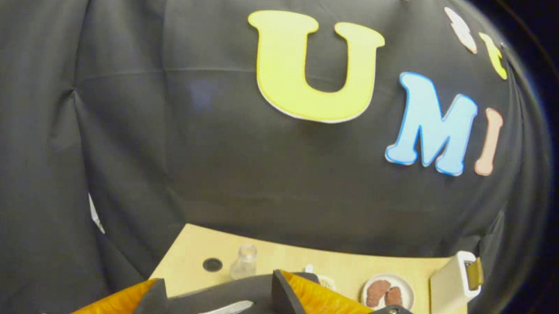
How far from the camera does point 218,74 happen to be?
0.511m

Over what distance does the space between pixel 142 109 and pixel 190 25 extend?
30.2cm

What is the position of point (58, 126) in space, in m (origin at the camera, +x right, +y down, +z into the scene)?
(-0.612, -0.128, 0.392)

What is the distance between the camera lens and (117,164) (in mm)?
560

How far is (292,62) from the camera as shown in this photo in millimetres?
507

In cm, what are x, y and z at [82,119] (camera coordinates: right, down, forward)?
(-58.8, -15.7, 47.7)

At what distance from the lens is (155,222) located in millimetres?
658

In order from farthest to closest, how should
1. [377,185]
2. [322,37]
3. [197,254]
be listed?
[377,185]
[197,254]
[322,37]

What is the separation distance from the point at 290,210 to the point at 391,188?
0.345m

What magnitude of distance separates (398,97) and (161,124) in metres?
0.669

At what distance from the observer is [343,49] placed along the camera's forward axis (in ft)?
1.622

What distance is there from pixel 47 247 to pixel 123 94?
1.991 feet

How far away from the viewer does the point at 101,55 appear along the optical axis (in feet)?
1.402

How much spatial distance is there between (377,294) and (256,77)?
0.771 m

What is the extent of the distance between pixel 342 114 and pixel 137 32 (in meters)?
0.607

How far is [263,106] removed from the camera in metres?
0.548

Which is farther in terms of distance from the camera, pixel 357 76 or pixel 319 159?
pixel 319 159

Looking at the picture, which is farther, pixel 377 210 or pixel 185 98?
pixel 377 210

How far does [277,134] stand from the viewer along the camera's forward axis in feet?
1.894

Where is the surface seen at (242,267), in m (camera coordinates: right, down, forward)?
(-0.064, 0.262, 0.407)

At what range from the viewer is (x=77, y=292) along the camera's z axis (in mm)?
401

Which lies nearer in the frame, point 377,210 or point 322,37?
point 322,37

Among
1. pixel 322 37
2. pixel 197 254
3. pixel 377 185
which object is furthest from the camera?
pixel 377 185
